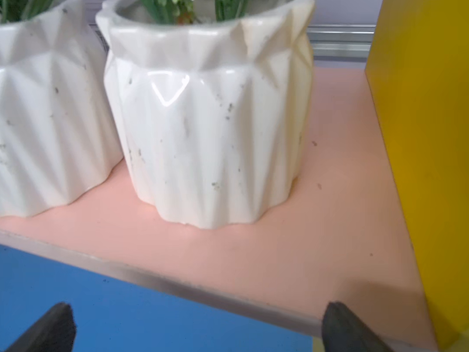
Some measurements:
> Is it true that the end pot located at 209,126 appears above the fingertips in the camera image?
yes
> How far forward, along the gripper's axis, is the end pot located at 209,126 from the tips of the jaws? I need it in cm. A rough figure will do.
4
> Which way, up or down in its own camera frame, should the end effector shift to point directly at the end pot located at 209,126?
up
